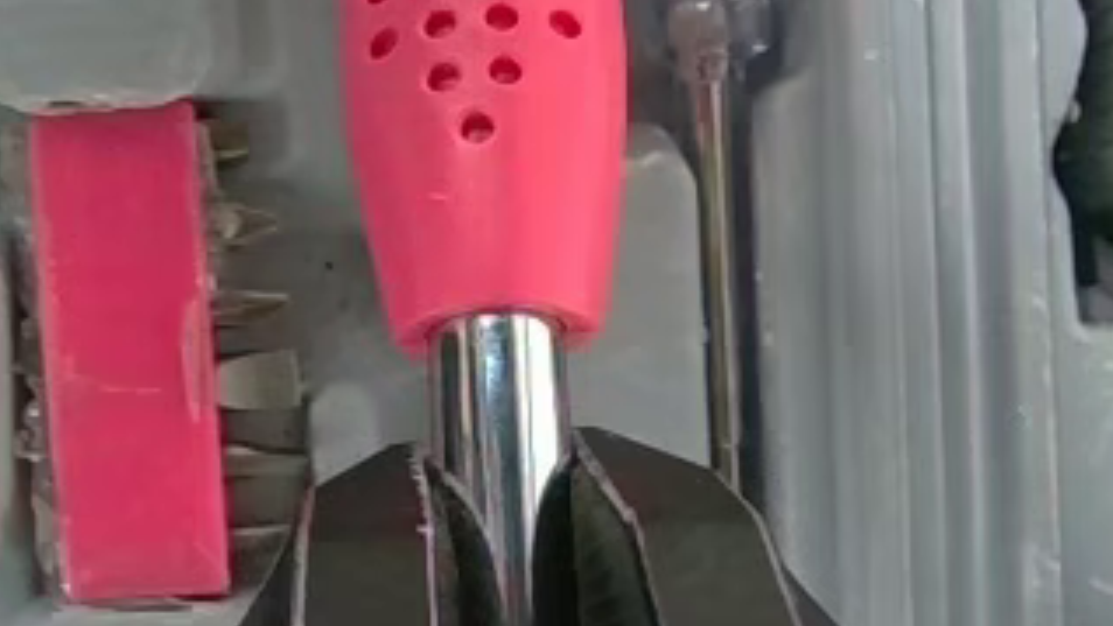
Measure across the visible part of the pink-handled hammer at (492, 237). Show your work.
Actual span ≈ 1.7 cm
Edge pixels: (371, 243), (612, 232)
Span in pixels = √((612 − 371)² + (243 − 232)²) = 241 px
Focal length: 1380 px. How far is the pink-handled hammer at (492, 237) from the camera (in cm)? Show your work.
Depth = focal length × actual span / span in pixels = 1380 × 1.7 / 241 = 9.7 cm
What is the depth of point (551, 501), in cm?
9.2
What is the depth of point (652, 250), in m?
0.126
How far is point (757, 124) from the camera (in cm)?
12.5
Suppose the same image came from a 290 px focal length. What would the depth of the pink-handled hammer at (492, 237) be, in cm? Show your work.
Depth = focal length × actual span / span in pixels = 290 × 1.7 / 241 = 2.0 cm
